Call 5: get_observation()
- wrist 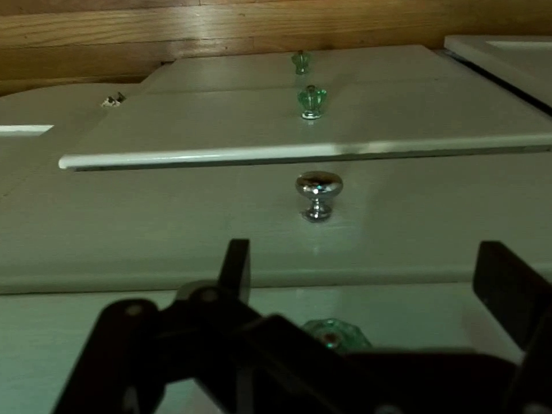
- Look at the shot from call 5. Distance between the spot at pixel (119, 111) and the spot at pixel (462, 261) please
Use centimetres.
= 42
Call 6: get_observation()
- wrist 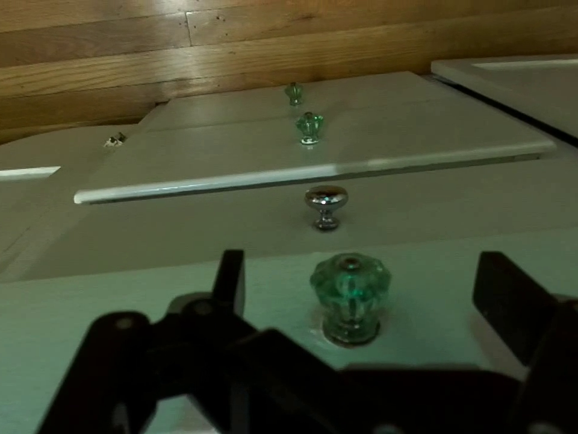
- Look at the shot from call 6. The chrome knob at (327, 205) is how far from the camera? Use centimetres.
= 30
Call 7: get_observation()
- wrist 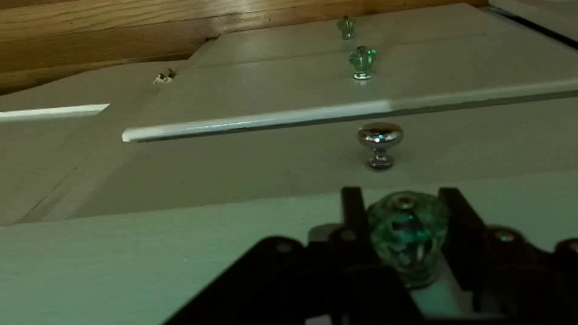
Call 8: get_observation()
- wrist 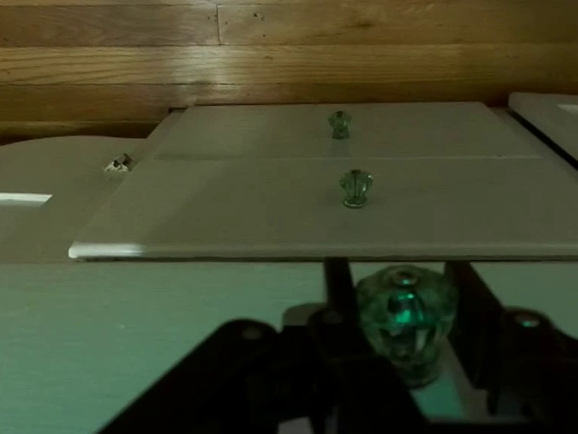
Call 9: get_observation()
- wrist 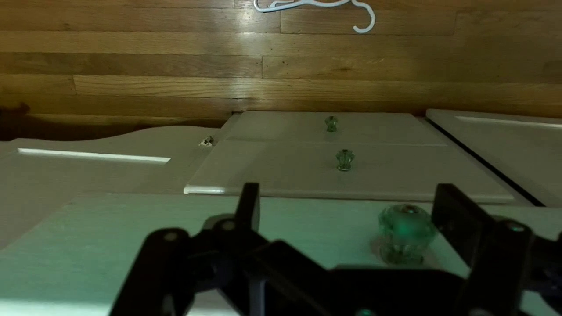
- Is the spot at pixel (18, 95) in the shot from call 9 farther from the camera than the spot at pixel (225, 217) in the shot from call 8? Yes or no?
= Yes.
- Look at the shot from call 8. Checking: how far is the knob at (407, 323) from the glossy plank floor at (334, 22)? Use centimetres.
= 75
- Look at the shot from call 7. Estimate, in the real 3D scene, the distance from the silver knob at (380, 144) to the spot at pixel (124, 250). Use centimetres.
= 17
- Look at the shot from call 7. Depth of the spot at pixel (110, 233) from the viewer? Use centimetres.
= 28
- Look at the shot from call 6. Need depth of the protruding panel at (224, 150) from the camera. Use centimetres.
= 49
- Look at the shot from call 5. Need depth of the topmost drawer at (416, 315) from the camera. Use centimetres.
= 19
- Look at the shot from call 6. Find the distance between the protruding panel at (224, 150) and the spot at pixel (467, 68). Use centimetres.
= 47
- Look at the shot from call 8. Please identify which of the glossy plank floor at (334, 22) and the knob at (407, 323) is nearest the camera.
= knob
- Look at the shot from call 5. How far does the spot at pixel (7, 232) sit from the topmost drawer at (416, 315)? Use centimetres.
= 27
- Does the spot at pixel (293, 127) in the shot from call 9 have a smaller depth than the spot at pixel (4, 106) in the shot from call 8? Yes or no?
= Yes.
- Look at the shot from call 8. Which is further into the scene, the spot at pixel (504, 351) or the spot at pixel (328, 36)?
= spot at pixel (328, 36)
